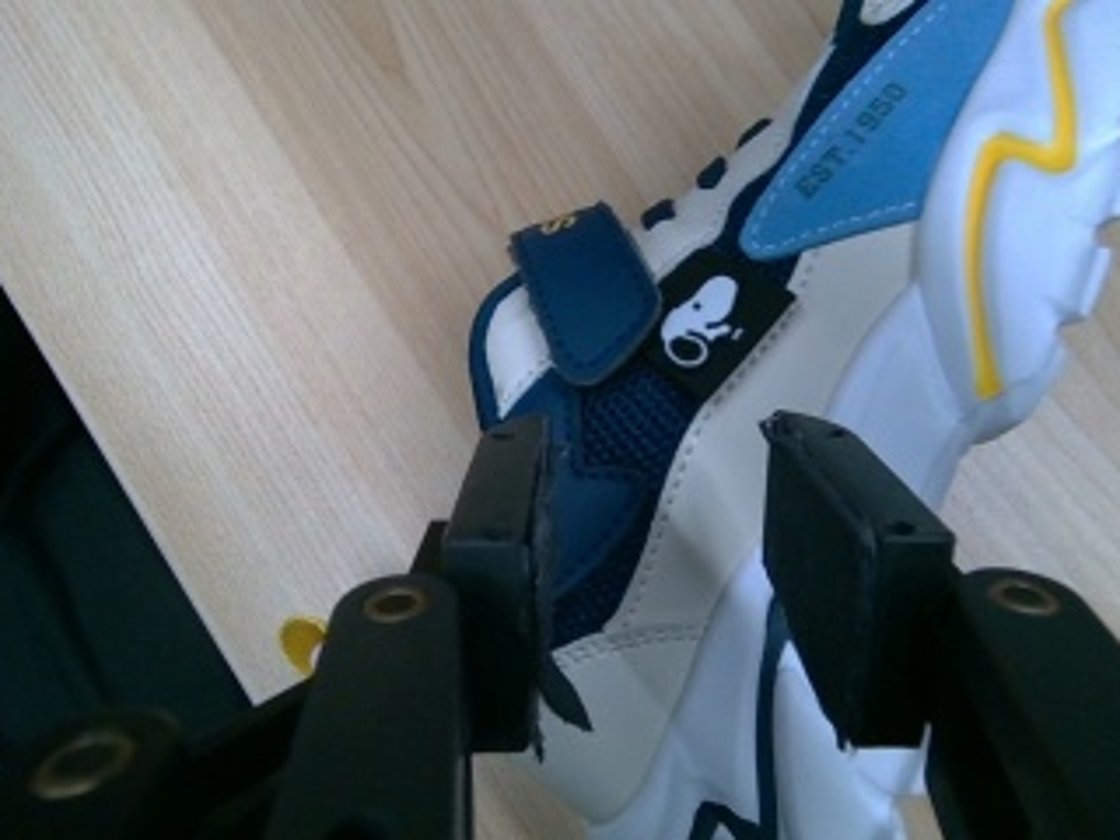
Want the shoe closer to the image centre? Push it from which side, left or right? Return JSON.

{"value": "right"}

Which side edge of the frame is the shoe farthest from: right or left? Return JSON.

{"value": "left"}

